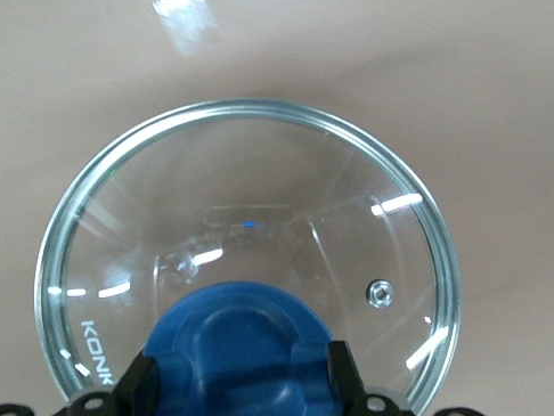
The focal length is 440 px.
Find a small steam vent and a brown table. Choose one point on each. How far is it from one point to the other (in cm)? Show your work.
Small steam vent: pixel (379, 293), depth ≈ 25.9 cm
Brown table: pixel (454, 17), depth ≈ 24.4 cm
Offset in the image plane ≈ 16.1 cm
Depth offset = 25.9 - 24.4 = 1.5 cm
Total distance = √(offset in the image plane² + depth offset²) = √(16.1² + 1.5²) = 16.2 cm
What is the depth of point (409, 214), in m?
0.249
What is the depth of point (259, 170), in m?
0.243
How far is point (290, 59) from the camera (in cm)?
24.8
